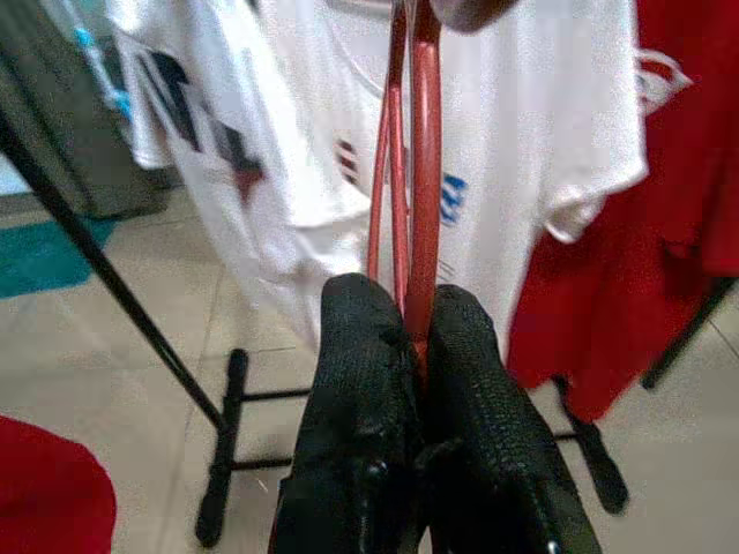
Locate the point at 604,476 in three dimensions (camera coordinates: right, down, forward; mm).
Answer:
(391, 337, 761)

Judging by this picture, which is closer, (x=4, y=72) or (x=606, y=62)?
(x=606, y=62)

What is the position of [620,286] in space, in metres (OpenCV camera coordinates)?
(0.277, 0.015, 0.505)

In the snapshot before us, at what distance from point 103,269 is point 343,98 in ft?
1.186

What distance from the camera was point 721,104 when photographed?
350 mm

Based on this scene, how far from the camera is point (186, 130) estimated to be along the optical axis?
0.500 m

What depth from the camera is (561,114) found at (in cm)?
35.0

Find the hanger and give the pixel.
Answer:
[424, 163]

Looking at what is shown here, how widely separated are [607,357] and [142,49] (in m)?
0.630

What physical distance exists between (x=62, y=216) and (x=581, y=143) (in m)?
0.525

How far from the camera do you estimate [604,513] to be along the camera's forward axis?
74.5 cm

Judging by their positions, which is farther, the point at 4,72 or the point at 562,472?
the point at 4,72

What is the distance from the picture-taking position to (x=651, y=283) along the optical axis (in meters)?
0.483

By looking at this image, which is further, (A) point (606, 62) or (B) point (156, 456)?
(B) point (156, 456)

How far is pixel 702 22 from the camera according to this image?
1.104 ft

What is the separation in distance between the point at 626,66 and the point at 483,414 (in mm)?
337

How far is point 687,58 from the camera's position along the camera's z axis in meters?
0.352

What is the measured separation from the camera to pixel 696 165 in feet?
1.253
